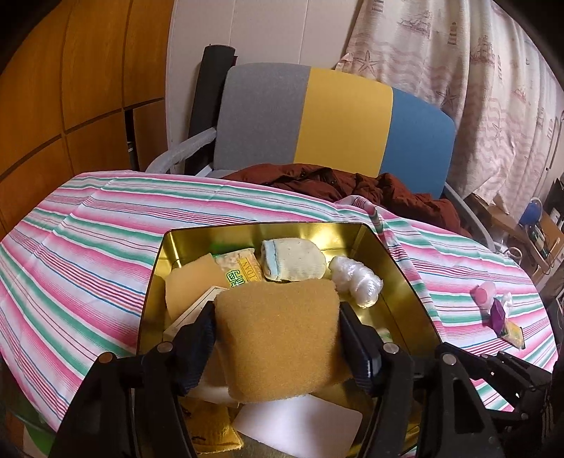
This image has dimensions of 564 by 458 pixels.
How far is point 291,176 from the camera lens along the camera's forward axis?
0.63 meters

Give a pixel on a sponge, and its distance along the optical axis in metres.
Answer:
(279, 338), 0.086 metres

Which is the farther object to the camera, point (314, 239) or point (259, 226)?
point (314, 239)

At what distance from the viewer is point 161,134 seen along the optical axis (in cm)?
113.0

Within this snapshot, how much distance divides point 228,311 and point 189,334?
20 mm

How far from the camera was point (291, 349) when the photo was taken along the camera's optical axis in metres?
0.09

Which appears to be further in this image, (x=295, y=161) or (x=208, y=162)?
(x=208, y=162)

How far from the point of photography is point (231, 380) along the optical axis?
0.09 m

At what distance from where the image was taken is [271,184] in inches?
24.47

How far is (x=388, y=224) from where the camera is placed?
16.16 inches

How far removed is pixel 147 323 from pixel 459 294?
18.76 inches

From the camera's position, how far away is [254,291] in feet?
0.32

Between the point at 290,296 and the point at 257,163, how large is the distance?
36.57 inches

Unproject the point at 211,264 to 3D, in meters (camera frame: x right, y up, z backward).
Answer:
(-0.073, -0.021, -0.234)

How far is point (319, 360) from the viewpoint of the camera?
3.53 inches

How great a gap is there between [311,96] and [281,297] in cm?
93.5

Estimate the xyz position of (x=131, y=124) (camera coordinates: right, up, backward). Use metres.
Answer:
(-0.775, 0.645, -0.824)

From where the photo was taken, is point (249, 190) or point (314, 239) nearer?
point (314, 239)
